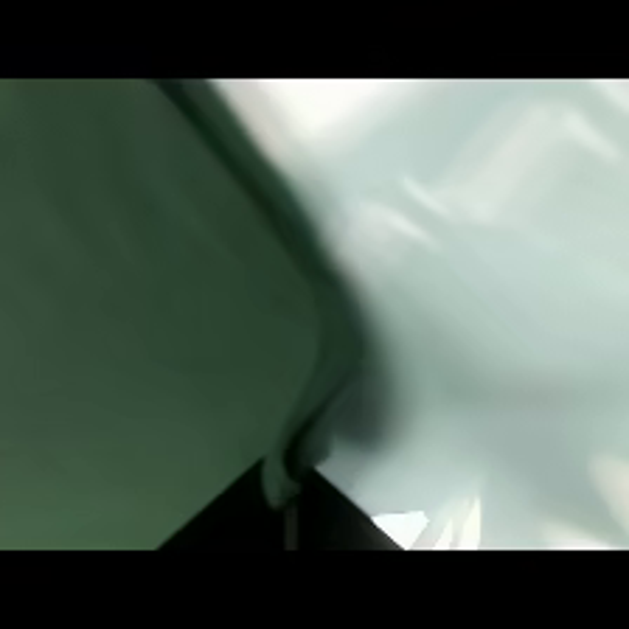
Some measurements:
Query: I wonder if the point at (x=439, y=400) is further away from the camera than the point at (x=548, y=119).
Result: Yes
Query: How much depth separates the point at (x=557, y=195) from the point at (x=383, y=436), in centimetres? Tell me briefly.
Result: It's 5.5 centimeters deeper.
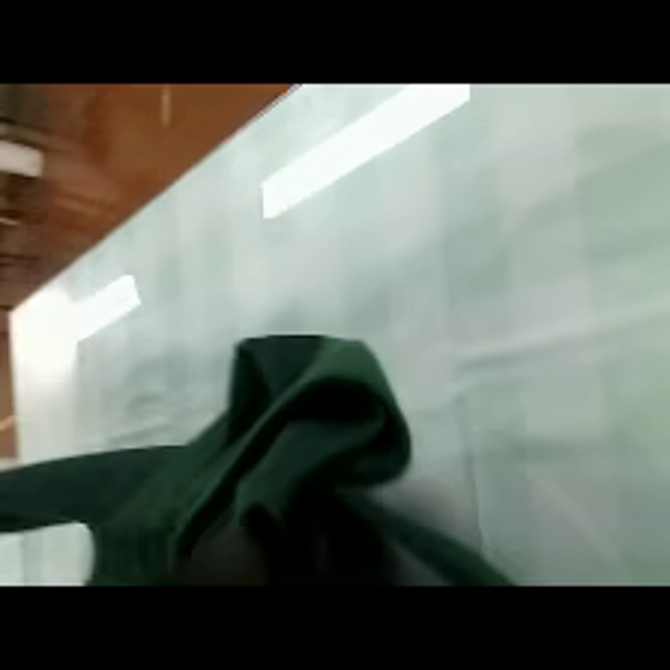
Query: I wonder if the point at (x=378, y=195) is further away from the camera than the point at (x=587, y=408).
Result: Yes
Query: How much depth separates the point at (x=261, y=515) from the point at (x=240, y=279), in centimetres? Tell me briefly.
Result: It's 33.9 centimeters deeper.
